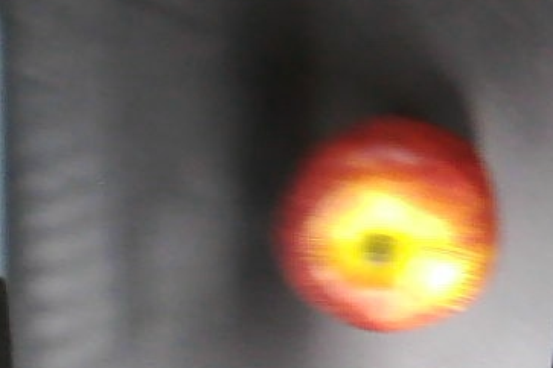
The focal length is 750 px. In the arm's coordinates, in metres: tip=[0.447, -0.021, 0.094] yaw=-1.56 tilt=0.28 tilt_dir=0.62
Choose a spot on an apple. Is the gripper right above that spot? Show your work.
Apple: pixel (387, 216)
Spot straight below the gripper: (353, 192)
Offset right in the picture ~ 0.011 m
Offset up in the picture ~ -0.007 m
Picture right, in the arm's axes = (cos(yaw), sin(yaw)) = (cos(-1.56), sin(-1.56)) = (0.011, -1.000)
Picture up, in the arm's axes = (-sin(yaw), cos(yaw)) = (1.000, 0.011)
Move = offset right * picture right + offset up * picture up = 0.011 * (0.011, -1.000) + (-0.007) * (1.000, 0.011) = (-0.007, -0.011) m
Target = tip + move = (0.447, -0.021) + (-0.007, -0.011) = (0.440, -0.032) m
Distance to move = sqrt((-0.007)**2 + (-0.011)**2) = 0.013 m
Lined up (within 0.02 m)? 0.013 < 0.02, so yes
